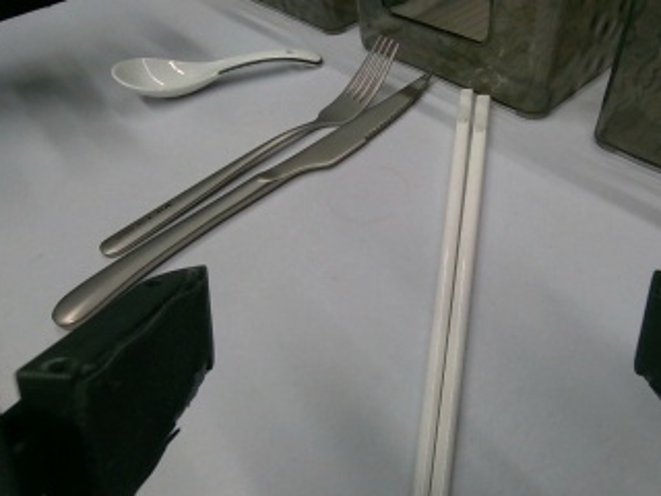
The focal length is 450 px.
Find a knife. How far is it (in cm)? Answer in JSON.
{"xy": [345, 139], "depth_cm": 23.9}
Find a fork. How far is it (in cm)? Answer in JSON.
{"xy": [350, 104], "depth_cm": 26.3}
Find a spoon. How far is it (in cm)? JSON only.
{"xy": [164, 77], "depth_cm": 30.0}
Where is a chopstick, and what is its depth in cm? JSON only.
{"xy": [436, 439], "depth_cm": 13.6}
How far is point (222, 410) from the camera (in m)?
0.15
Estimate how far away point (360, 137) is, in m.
0.24
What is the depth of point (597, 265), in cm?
17.2
